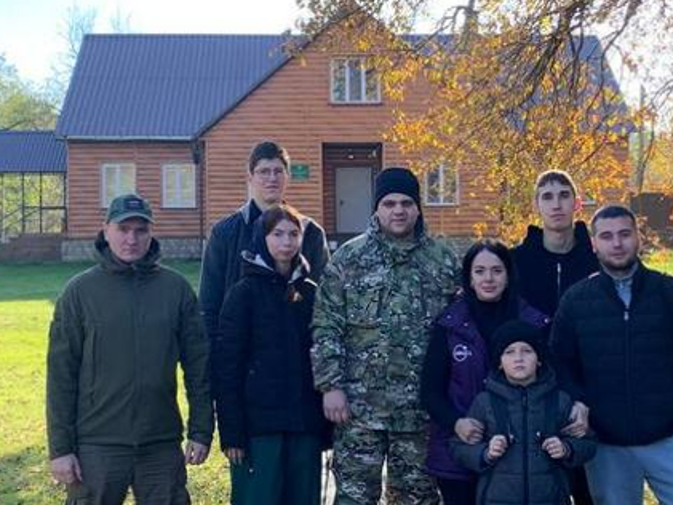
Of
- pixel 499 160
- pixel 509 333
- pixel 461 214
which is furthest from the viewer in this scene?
pixel 461 214

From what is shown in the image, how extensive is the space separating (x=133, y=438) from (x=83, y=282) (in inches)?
30.2

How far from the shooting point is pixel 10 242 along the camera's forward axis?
38.6 m

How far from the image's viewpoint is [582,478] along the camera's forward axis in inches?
207

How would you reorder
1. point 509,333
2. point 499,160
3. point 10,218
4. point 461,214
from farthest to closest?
point 10,218
point 461,214
point 499,160
point 509,333

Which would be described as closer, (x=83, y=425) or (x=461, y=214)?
(x=83, y=425)

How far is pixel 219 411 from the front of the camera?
5.25 meters

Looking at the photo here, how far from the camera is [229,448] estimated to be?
520cm

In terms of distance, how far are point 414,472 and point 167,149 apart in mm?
31675

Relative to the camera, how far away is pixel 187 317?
5.34 m

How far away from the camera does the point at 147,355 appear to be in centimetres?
519

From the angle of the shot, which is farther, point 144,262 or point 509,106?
point 509,106

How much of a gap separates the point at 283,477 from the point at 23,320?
18.3 metres

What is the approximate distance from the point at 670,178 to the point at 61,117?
24.8 m

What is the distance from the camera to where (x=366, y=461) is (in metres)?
5.10

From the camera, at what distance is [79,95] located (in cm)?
3673

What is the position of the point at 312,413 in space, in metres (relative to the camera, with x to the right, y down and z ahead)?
(-0.11, 0.77, 5.22)

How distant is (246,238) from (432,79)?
825cm

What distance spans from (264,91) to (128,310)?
27.6 metres

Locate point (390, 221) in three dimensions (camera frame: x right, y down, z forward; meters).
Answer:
(0.25, -0.14, 5.04)

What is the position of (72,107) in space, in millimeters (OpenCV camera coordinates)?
(-8449, -4613, 36134)

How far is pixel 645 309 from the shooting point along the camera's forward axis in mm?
4860

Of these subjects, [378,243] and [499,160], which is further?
[499,160]
